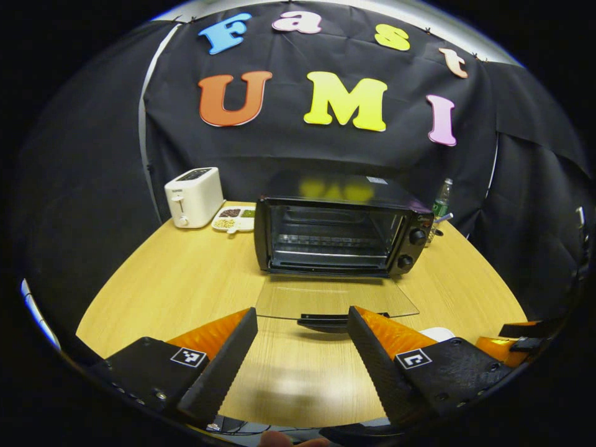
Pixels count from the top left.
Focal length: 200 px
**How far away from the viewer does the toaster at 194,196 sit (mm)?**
526 mm

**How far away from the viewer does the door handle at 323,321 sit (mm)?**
248 mm

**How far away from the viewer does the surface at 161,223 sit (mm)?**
828 mm

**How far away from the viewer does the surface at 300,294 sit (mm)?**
382 mm

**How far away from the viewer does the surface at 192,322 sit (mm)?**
284 mm

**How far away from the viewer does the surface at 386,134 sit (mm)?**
734 mm

